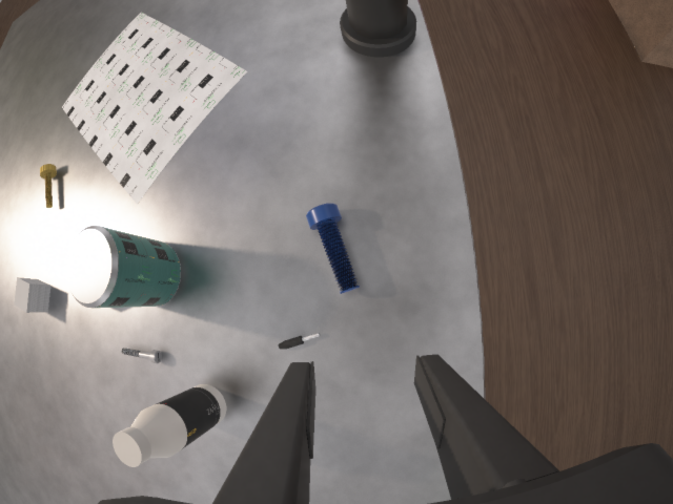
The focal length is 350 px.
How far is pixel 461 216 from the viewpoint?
0.323 meters

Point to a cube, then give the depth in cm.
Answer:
[32, 295], 35.2 cm

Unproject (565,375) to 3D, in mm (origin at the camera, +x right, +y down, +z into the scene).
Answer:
(895, 484, 1106)

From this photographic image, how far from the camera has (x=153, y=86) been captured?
1.301 feet

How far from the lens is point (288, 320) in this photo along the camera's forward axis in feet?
1.097

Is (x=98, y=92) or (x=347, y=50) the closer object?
(x=347, y=50)

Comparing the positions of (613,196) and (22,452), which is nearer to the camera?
(22,452)

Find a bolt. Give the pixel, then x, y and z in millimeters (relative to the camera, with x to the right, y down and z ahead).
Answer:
[333,244], at (-2, -7, 313)

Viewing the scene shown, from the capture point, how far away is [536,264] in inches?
46.29

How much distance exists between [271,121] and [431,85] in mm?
180

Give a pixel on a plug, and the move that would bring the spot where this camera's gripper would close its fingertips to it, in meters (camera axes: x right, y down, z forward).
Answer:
[297,341], offset (-0.047, 0.045, 0.213)

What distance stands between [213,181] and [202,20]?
0.265 metres

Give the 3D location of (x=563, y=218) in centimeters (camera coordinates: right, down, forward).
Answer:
(89.5, -13.1, 117.7)

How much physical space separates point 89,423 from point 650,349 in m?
1.853

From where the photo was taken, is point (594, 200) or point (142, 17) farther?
point (594, 200)

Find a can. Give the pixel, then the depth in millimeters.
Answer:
[121,269], 256 millimeters

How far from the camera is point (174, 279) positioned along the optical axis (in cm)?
33.9

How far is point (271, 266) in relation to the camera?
1.125ft

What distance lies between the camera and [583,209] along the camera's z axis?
116.7cm

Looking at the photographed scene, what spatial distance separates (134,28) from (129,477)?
674mm

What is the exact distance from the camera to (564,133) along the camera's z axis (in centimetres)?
121.0

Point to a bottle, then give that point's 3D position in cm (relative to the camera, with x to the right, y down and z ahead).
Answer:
[170, 425], at (-13.5, 14.2, 23.8)
